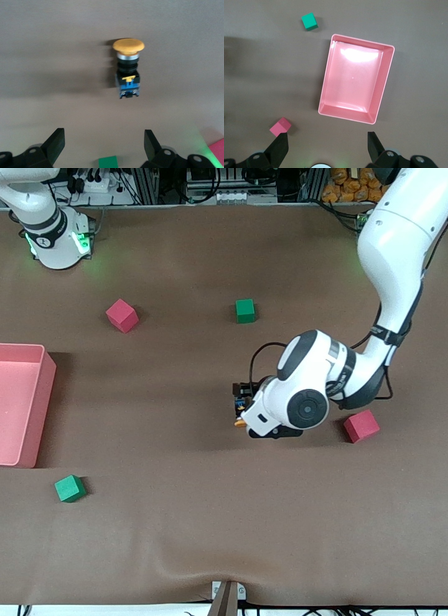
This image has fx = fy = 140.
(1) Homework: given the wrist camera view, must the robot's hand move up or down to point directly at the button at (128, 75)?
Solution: Up in the wrist-cam view.
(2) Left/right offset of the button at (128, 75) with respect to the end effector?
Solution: 0.030 meters right, more or less.
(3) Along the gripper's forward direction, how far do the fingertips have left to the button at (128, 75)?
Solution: 0.022 meters.
